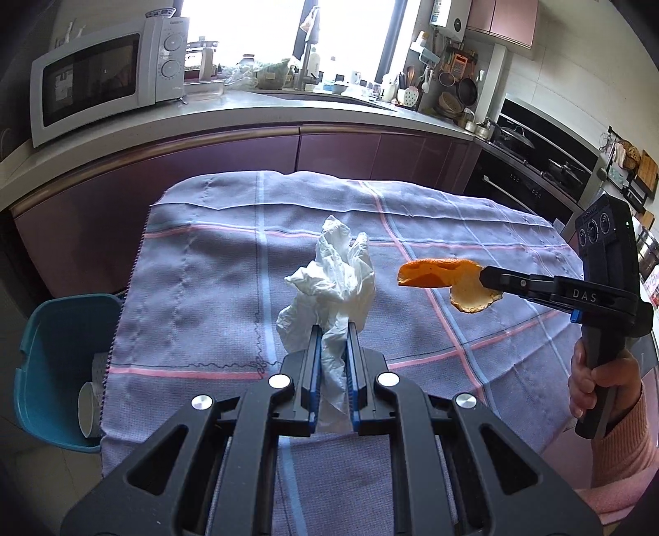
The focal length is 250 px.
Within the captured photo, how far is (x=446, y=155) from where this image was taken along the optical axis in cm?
122.2

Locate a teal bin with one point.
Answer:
(62, 363)

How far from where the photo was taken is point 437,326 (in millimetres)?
217

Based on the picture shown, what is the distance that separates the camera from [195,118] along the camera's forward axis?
14.69 inches

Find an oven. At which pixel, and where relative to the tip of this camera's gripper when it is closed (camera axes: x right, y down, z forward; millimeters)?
(508, 184), offset (1134, -561, 1148)

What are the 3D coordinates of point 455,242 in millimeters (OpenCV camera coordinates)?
(180, -35, 339)

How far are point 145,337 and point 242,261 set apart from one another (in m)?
0.11

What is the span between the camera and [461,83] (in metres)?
1.46

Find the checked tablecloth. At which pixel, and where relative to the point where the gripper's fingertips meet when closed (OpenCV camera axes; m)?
(206, 297), offset (-0.102, -0.010, 0.056)

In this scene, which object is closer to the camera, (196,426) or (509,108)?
(196,426)

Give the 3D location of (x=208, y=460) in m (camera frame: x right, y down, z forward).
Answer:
(-0.034, 0.053, 0.048)

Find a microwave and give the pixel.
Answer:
(99, 78)

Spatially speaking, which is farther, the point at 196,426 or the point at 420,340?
the point at 420,340

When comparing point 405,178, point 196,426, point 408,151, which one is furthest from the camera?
point 405,178

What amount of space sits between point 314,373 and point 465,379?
16.1 cm

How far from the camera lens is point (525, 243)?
410mm

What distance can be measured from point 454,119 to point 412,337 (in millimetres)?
2120

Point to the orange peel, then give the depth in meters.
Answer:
(441, 274), 0.203 meters

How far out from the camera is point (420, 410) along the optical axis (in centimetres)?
6.3

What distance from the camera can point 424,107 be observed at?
1.60 m

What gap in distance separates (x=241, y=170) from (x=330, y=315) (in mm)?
518

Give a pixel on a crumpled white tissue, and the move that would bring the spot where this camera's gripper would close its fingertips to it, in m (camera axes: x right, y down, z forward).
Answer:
(334, 285), offset (0.001, -0.026, -0.010)

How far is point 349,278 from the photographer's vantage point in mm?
127
